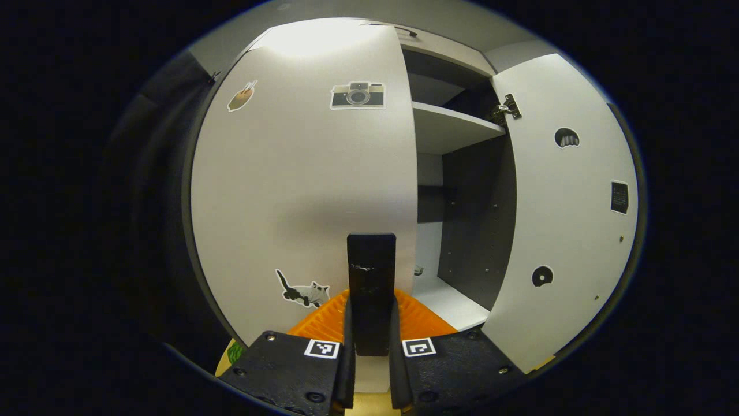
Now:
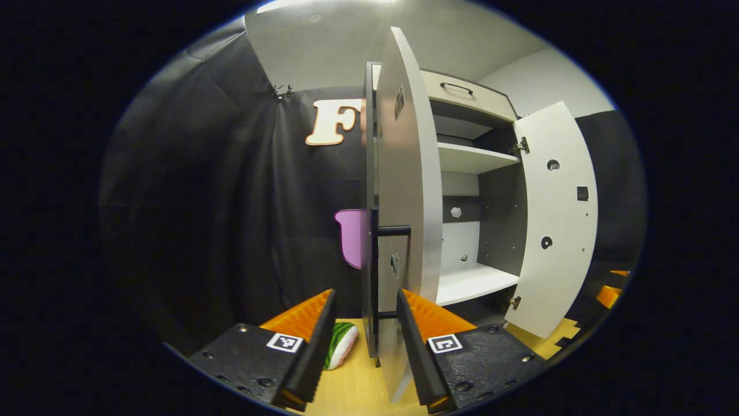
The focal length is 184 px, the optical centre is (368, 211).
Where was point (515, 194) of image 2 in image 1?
[497, 186]
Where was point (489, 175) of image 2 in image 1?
[458, 157]
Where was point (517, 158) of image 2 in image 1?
[501, 128]
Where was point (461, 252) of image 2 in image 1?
[414, 264]
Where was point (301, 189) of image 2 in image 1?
hidden
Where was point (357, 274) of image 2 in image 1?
hidden
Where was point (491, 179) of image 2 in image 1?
[460, 163]
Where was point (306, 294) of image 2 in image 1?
hidden
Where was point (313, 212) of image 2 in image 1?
hidden
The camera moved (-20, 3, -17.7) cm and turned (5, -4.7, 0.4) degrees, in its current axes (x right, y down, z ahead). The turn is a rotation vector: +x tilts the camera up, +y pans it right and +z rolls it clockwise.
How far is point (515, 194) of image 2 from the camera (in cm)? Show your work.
In image 1: (497, 186)
Lens distortion: too large to triangulate
Estimated depth ~ 45.3 cm
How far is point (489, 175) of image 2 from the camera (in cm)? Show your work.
In image 1: (458, 157)
Lens distortion: too large to triangulate
Estimated depth ~ 58.0 cm
